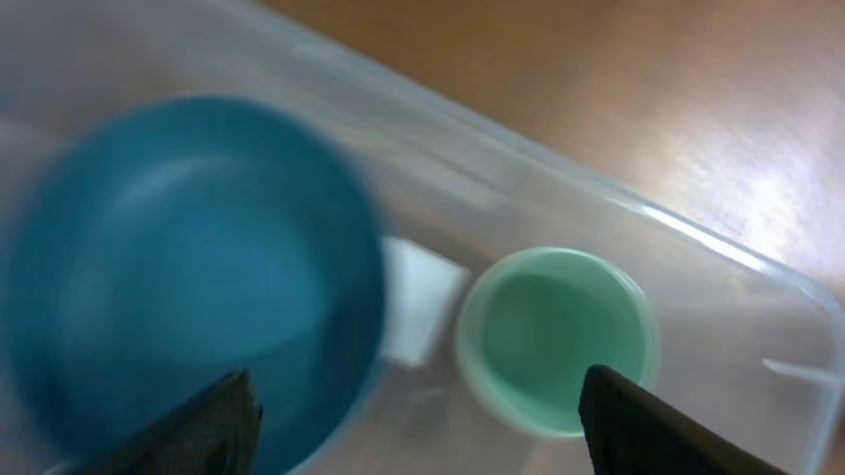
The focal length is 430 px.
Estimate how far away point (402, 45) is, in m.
0.317
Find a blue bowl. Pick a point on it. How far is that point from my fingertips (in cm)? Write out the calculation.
Where the fingertips would meet: pixel (419, 390), depth: about 9.5 cm
Blue bowl: pixel (194, 269), depth: about 26.1 cm
Ahead = object depth - fingertip depth = 26.1 - 9.5 = 16.6 cm
Right of the fingertips: about -14.0 cm
Down from the fingertips: about -1.5 cm
Distance = sqrt(ahead^2 + right^2 + down^2) = sqrt(16.6^2 + (-14.0)^2 + (-1.5)^2) = 21.8 cm
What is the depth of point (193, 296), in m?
0.259
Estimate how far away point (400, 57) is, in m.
0.315
